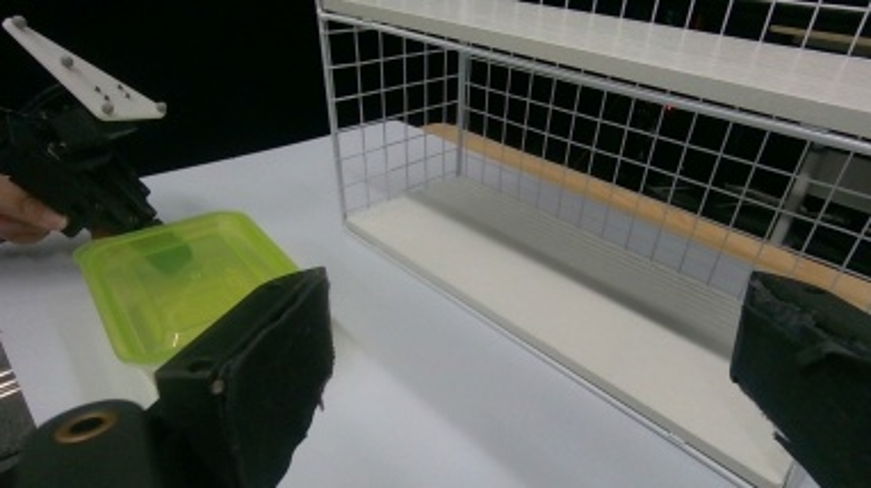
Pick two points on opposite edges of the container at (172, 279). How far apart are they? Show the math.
Physical size ≈ 11.8 cm
Edge pixels: (102, 318), (248, 217)
Size in the image = √((248 - 102)² + (318 - 217)²) = 178 px
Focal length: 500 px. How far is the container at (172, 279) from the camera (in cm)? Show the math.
Depth = focal length · physical size / size in the image = 500 · 11.8 / 178 = 33.1 cm
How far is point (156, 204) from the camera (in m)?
0.493
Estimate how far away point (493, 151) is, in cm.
62.6
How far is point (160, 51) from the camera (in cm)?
71.0
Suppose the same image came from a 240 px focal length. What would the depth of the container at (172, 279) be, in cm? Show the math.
Depth = focal length · physical size / size in the image = 240 · 11.8 / 178 = 15.9 cm
